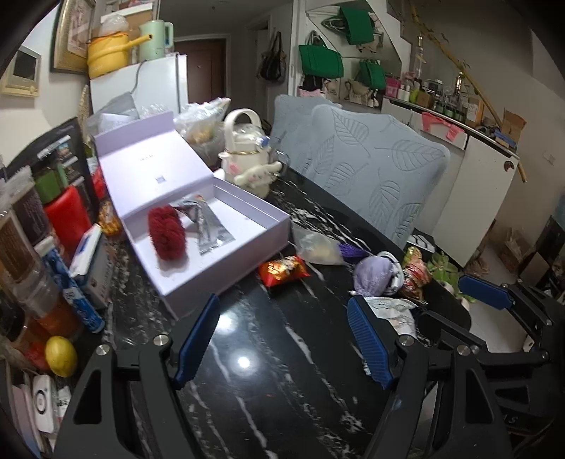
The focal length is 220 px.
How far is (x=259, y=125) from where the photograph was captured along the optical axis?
41.1 centimetres

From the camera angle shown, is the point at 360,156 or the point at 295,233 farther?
the point at 360,156

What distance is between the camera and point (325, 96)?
5.783 feet

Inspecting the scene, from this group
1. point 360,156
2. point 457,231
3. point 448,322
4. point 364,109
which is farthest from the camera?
point 364,109

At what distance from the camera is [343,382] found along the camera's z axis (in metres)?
0.201

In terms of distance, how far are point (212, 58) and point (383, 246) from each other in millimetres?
4106

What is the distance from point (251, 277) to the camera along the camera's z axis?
31.6 centimetres

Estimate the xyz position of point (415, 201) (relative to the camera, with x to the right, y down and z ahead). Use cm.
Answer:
(32.4, -9.2, 44.9)

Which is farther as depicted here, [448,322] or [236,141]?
[236,141]

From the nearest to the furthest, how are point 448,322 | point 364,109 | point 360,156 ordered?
point 448,322, point 360,156, point 364,109

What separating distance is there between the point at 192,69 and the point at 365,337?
164.31 inches

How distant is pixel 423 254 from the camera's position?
1311mm

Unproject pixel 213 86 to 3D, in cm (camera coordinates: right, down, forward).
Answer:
(-120.9, -269.6, 300.6)

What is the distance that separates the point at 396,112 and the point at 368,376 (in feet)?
5.889

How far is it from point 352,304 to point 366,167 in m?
0.531

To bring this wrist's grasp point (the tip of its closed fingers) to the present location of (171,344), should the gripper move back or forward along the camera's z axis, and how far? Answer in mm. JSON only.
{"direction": "back", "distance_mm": 60}

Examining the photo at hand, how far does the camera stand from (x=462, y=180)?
1054 mm

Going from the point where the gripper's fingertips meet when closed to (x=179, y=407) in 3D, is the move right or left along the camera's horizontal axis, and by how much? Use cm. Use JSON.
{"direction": "left", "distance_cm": 3.1}

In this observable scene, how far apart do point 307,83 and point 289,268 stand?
6.731 ft

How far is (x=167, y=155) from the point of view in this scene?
1.403 feet

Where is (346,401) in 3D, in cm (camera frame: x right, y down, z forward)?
(7.2, 18.0, 18.3)

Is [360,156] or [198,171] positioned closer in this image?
[198,171]

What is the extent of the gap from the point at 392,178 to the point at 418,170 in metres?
0.076

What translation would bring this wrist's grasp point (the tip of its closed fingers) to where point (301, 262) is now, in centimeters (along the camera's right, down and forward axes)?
(2.8, -0.2, 17.1)

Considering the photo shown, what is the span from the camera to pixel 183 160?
1.430 ft

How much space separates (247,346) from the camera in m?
0.235

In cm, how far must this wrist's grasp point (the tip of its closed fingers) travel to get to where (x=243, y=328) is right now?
15.2
